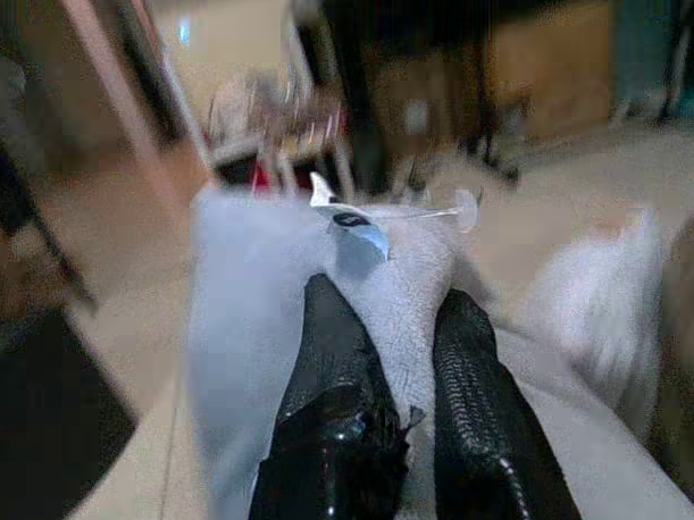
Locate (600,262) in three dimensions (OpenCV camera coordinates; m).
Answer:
(0.243, 0.003, 0.439)

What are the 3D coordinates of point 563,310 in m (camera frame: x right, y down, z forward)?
(0.183, 0.043, 0.386)

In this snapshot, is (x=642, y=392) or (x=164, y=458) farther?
(x=164, y=458)

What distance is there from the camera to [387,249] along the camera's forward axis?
0.079 m

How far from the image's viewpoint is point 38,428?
2.662 feet

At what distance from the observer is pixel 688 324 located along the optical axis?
33.9cm

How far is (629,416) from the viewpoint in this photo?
384mm

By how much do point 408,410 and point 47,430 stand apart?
0.971 meters

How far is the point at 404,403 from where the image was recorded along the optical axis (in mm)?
61

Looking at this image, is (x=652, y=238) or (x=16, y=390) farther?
(x=16, y=390)

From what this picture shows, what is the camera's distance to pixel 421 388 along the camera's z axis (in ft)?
0.204

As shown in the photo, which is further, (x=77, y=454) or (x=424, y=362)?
(x=77, y=454)

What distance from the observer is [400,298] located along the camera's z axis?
0.071 m

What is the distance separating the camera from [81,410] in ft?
2.881

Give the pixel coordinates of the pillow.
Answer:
(250,319)

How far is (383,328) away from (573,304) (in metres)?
0.373

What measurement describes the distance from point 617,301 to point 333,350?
408 millimetres
